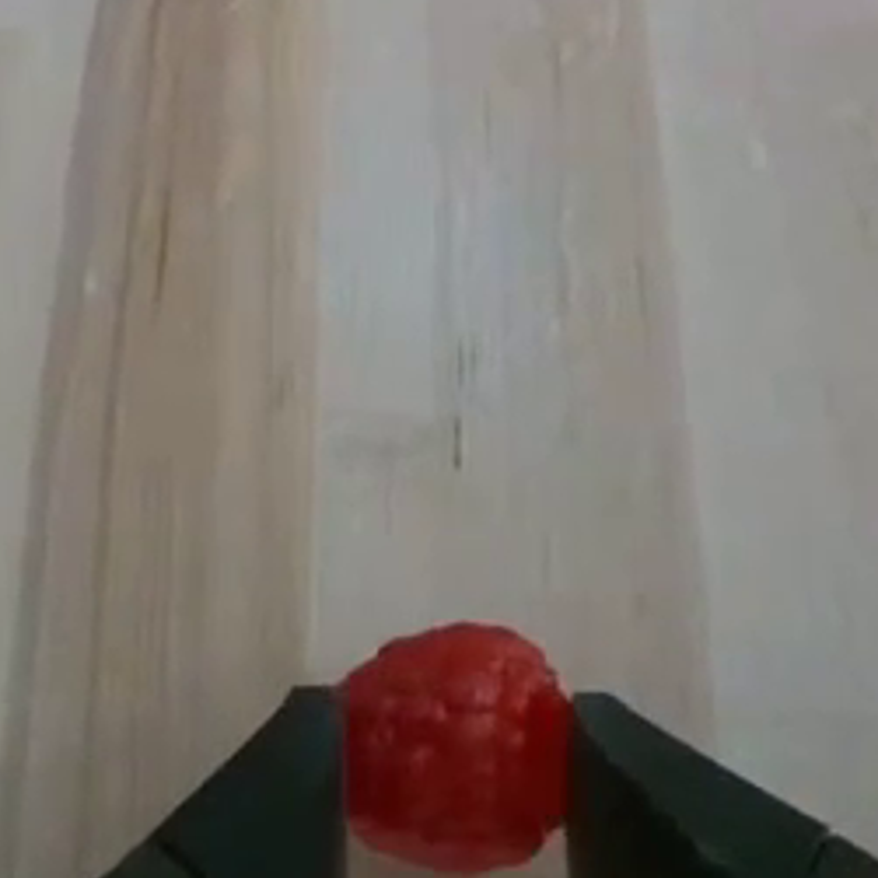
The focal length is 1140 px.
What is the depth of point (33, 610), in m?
0.134
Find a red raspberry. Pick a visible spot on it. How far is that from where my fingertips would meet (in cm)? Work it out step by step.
Where the fingertips would meet: at (483, 741), depth ≈ 10.9 cm
Red raspberry: at (459, 711), depth ≈ 10.4 cm
Forward = object depth - fingertip depth = 10.4 - 10.9 = -0.5 cm
Right of the fingertips ≈ -0.3 cm
Down from the fingertips ≈ -0.3 cm
Total distance = √(forward² + right² + down²) = √((-0.5)² + (-0.3)² + (-0.3)²) = 0.7 cm
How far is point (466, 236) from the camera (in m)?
0.145
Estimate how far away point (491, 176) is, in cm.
14.8
